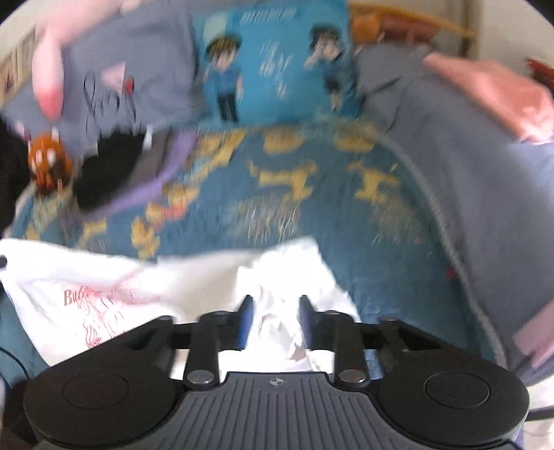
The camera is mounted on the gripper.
[request] which is deeper point (377,254) or the bed at (332,215)
[reply] The bed at (332,215)
[request] Depth of point (68,180) from the viewer? (in inches)
[reply] About 25.6 inches
[request] How far back from the lens is point (103,225)? (in inches)
[reply] About 17.6 inches
[request] what is distance of point (197,330) to the camera
(in inches)
[reply] About 3.1 inches
[request] How far is point (449,238) from where the picture was taken? (in inches)
[reply] About 12.1 inches
